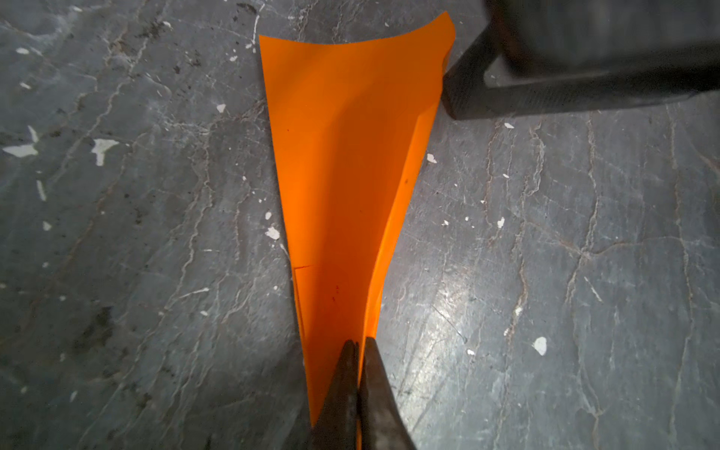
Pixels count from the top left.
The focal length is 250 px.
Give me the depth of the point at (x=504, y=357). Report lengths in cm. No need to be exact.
11
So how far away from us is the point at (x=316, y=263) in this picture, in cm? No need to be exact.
10
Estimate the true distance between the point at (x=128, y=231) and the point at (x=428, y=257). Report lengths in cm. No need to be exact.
12
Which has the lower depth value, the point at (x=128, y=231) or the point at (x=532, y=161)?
point at (x=128, y=231)
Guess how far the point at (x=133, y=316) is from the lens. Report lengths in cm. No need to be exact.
9
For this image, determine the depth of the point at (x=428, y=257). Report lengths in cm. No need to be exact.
12
